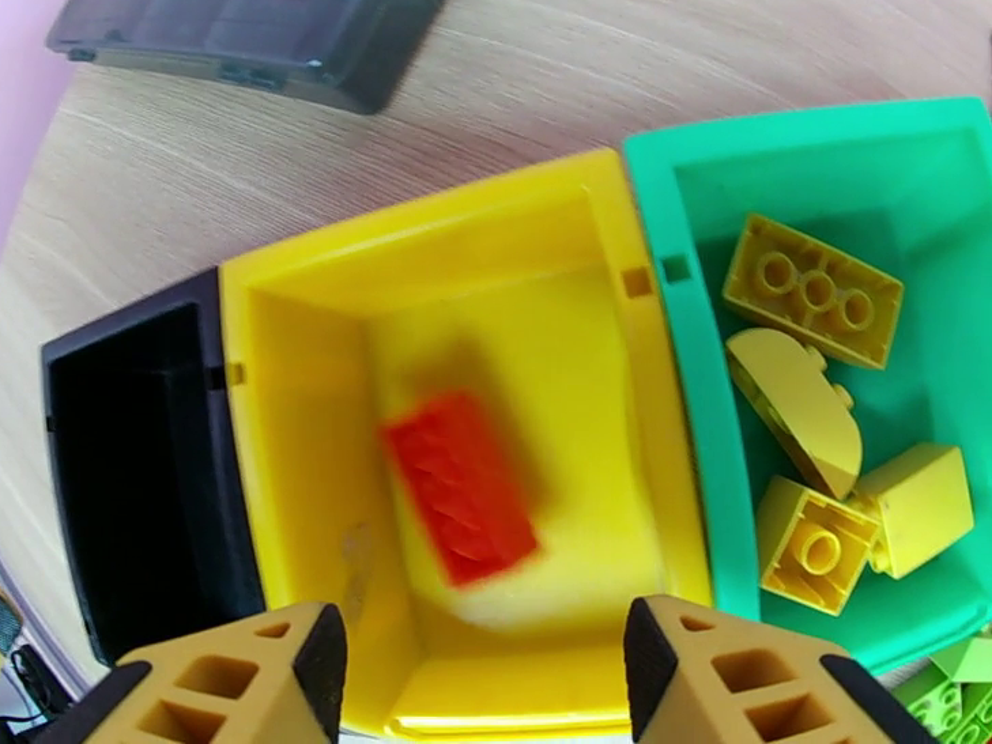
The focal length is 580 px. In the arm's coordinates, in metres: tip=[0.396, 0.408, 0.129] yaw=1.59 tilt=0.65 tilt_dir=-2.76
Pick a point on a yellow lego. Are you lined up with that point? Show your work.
Yellow lego: pixel (792, 283)
Spot straight below the gripper: (567, 517)
Offset right in the picture ≈ 0.080 m
Offset up in the picture ≈ 0.076 m
Picture right, in the arm's axes = (cos(yaw), sin(yaw)) = (cos(1.59), sin(1.59)) = (-0.019, 1.000)
Picture up, in the arm's axes = (-sin(yaw), cos(yaw)) = (-1.000, -0.019)
Move = offset right × picture right + offset up × picture up = 0.080 × (-0.019, 1.000) + 0.076 × (-1.000, -0.019) = (-0.078, 0.079) m
Target = tip + move = (0.396, 0.408) + (-0.078, 0.079) = (0.318, 0.487) m
Distance to move = √((-0.078)² + 0.079²) = 0.111 m
Lined up (within 0.02 m)? 0.111 ≥ 0.02, so no
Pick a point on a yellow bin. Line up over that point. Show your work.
Yellow bin: pixel (509, 289)
Spot straight below the gripper: (567, 517)
Offset right in the picture ≈ -0.019 m
Offset up in the picture ≈ 0.084 m
Picture right, in the arm's axes = (cos(yaw), sin(yaw)) = (cos(1.59), sin(1.59)) = (-0.019, 1.000)
Picture up, in the arm's axes = (-sin(yaw), cos(yaw)) = (-1.000, -0.019)
Move = offset right × picture right + offset up × picture up = -0.019 × (-0.019, 1.000) + 0.084 × (-1.000, -0.019) = (-0.084, -0.021) m
Target = tip + move = (0.396, 0.408) + (-0.084, -0.021) = (0.312, 0.387) m
Distance to move = √((-0.084)² + (-0.021)²) = 0.087 m
Lined up already (within 0.02 m)? 0.087 ≥ 0.02, so no
